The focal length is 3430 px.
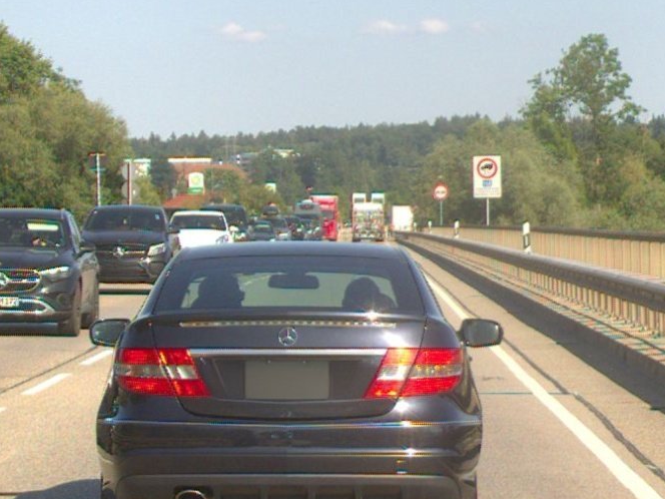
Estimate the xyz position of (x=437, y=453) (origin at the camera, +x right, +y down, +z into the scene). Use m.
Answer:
(0.43, 0.82, 13.96)

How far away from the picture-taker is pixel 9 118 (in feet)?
104

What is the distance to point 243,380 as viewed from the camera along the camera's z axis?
13814 mm

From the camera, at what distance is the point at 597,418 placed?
23.8 meters

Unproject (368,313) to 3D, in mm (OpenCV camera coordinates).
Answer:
(148, 261, 14191)

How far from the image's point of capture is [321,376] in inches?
558

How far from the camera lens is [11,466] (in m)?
19.5

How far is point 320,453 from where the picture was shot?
14.2 meters

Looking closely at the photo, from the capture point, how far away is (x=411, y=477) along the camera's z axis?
1410 cm

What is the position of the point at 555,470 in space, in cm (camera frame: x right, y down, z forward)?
(123, 122, 1902)

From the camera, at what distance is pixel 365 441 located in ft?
46.2

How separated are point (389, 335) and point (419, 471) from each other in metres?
0.57

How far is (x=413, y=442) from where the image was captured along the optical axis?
555 inches
